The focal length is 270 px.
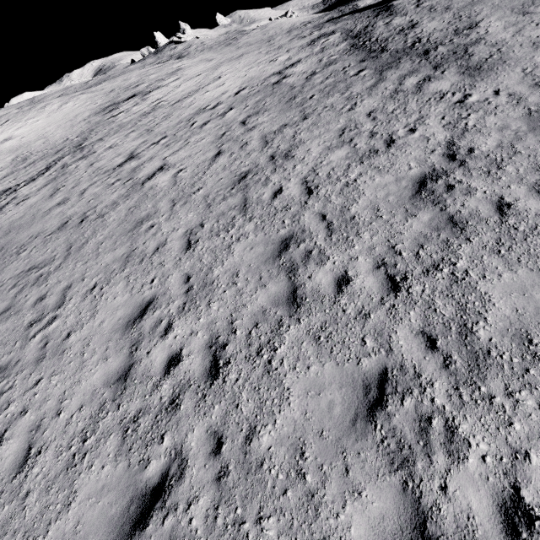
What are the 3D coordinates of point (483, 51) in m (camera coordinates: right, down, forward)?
(8.91, -9.13, 11.30)

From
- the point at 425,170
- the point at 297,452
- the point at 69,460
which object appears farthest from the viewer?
the point at 425,170

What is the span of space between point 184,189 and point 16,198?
10890mm

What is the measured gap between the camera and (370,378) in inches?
183

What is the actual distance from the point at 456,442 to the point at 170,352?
17.8ft

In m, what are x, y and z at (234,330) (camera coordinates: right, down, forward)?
(-0.78, 1.34, 6.01)

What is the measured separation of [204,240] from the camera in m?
8.25

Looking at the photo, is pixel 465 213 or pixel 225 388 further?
pixel 465 213

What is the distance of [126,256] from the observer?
344 inches

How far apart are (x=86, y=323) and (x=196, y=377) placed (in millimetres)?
3951

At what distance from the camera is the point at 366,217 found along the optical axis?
7.14 metres

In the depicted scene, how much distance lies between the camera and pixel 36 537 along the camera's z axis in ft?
14.5

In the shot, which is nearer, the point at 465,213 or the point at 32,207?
the point at 465,213

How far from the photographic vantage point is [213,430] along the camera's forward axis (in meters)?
4.79

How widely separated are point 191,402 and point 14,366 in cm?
538

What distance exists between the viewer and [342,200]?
780 centimetres

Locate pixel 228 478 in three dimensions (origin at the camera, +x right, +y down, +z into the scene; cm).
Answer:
(-66, 330, 427)

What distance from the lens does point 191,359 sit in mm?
5828

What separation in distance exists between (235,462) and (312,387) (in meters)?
1.73

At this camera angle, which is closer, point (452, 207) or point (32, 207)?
point (452, 207)

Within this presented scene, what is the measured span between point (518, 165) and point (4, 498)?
43.7 feet

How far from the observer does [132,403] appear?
5.54 meters

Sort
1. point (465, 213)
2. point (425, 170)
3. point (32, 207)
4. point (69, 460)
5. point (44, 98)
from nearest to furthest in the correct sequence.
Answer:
point (69, 460)
point (465, 213)
point (425, 170)
point (32, 207)
point (44, 98)
